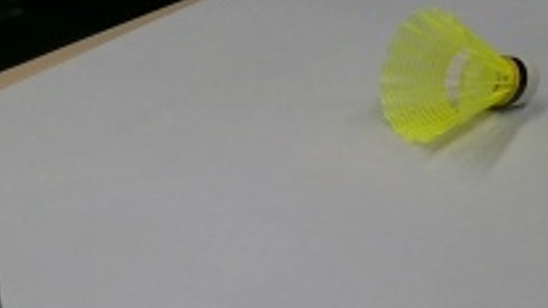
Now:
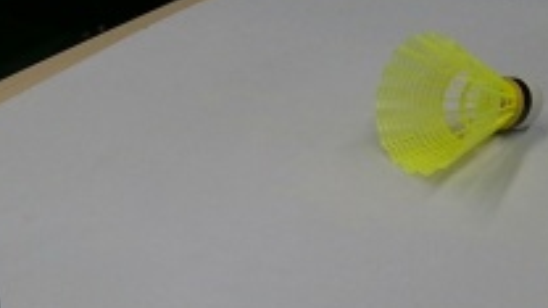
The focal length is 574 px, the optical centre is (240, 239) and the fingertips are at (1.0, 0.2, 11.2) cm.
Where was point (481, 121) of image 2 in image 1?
[479, 97]
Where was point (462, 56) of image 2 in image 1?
[462, 31]
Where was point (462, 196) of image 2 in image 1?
[458, 162]
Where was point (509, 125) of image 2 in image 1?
[506, 101]
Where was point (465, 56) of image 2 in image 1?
[464, 31]
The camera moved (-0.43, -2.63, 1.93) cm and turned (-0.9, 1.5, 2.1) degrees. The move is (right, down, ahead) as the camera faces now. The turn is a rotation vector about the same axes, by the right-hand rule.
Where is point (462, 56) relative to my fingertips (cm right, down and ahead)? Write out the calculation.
In image 1: (462, 31)
Lens distortion: small
With the camera's turn undone = (462, 31) rotated by (0.9, -1.5, -2.1) degrees = (438, 15)
Parallax in y = 15 - 56 = -41 px
Pixels from centre = 15 - 239 = -224 px
Depth = (focal length * move down - pixels from centre * move ahead) / parallax = (574 * (-2.63) - (-224) * 1.93) / (-41) = (-1509.62 - (-432.32)) / (-41) = -1077.3 / (-41) = 26.3 cm
Right of the camera ≈ 10.3 cm
Down from the camera ≈ -8.5 cm
Offset = (right, down, depth) - fingertips = (10.3, -8.5, 26.3) - (1.0, 0.2, 11.2) = (9.3, -8.7, 15.1) cm
If I closed now, would that point be between the fingertips? no
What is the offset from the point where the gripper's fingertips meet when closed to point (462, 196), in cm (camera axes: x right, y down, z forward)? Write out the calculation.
In image 1: (458, 162)
Lens distortion: small
With the camera's turn undone = (458, 162) rotated by (0.9, -1.5, -2.1) degrees = (438, 146)
Parallax in y = 146 - 196 = -50 px
Pixels from centre = 146 - 239 = -93 px
Depth = (focal length * move down - pixels from centre * move ahead) / parallax = (574 * (-2.63) - (-93) * 1.93) / (-50) = (-1509.62 - (-179.49)) / (-50) = -1330.13 / (-50) = 26.6 cm
Right of the camera = (x - centre x) * depth / focal length = (462 - 240) * 26.6 / 574 = 10.3 cm
Down from the camera = (y - centre y) * depth / focal length = (196 - 239) * 26.6 / 574 = -2.0 cm
Offset = (right, down, depth) - fingertips = (10.3, -2.0, 26.6) - (1.0, 0.2, 11.2) = (9.3, -2.2, 15.4) cm
If I closed now, would that point be between the fingertips? no
